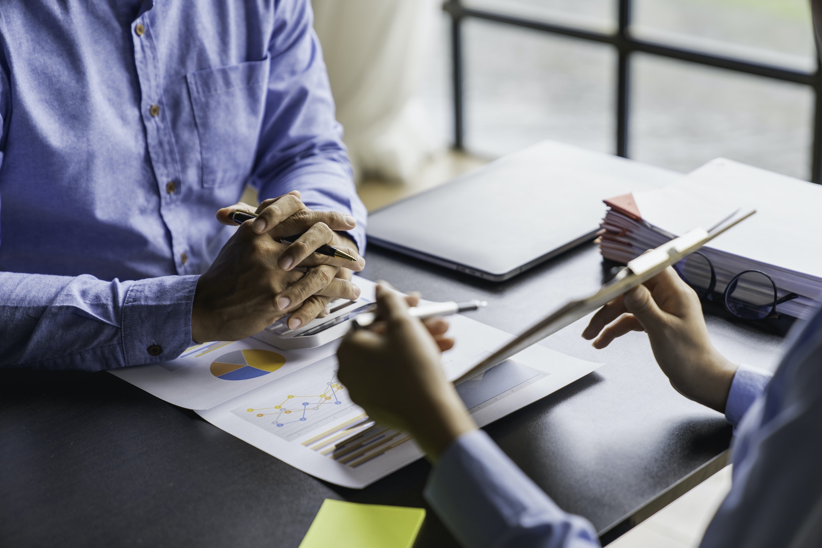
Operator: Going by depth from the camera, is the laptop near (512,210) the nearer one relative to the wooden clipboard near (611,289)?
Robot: no
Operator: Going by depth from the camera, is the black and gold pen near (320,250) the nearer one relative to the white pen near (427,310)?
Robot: no
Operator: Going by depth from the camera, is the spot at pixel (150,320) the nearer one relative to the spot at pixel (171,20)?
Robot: yes
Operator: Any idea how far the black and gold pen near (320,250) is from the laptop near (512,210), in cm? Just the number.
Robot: 28
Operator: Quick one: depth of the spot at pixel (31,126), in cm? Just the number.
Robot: 124
